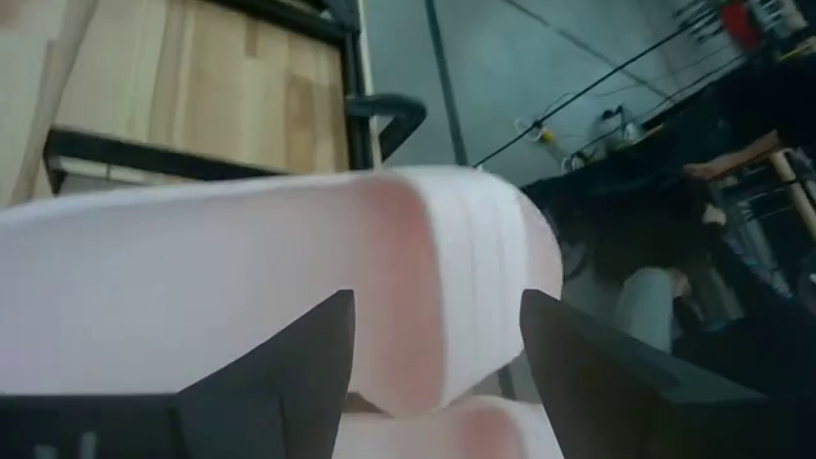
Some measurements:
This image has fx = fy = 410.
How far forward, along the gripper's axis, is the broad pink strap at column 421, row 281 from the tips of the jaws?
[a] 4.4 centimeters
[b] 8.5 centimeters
[a]
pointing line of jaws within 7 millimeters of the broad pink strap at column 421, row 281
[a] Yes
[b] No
[b]
